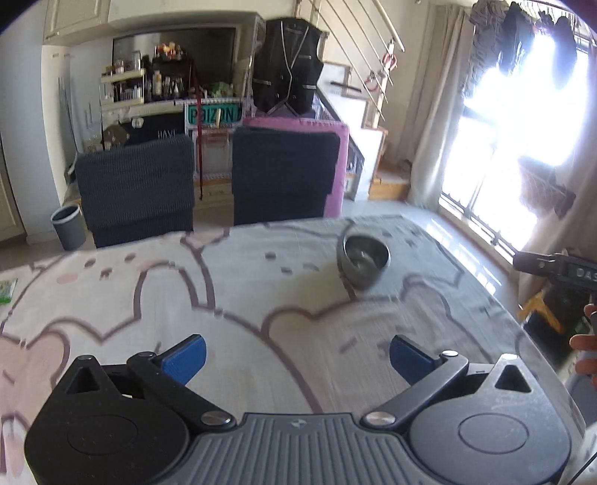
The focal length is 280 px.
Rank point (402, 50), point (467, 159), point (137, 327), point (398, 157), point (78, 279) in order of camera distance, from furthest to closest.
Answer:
point (398, 157) > point (467, 159) > point (402, 50) > point (78, 279) > point (137, 327)

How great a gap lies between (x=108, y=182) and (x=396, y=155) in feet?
9.654

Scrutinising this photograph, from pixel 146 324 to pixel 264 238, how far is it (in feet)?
0.897

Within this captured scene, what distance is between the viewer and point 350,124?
195.4 centimetres

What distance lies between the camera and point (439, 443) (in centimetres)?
4.7

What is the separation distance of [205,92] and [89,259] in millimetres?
1642

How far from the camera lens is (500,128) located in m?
1.782

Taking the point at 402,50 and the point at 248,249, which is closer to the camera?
the point at 248,249

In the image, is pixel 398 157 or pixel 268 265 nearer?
pixel 268 265

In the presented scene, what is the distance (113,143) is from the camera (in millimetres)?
1466

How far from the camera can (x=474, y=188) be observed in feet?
7.496

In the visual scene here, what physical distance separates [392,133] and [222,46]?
194.1cm

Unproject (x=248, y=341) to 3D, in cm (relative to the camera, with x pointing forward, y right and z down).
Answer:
(35.6, -6.4, 9.0)

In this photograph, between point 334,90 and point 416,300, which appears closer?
point 416,300

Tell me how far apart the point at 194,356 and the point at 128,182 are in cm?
80.9

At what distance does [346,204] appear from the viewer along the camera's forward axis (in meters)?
2.418

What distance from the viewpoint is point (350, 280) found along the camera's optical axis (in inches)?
18.05

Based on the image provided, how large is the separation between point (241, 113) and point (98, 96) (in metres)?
1.256

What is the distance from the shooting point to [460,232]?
7.784ft

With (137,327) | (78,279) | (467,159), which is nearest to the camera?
(137,327)

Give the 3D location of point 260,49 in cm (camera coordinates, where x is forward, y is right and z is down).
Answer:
(133.4, -23.5, -141.3)

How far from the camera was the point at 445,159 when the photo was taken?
2.348 m

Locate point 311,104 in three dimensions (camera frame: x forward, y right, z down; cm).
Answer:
(168.7, 9.9, -116.9)
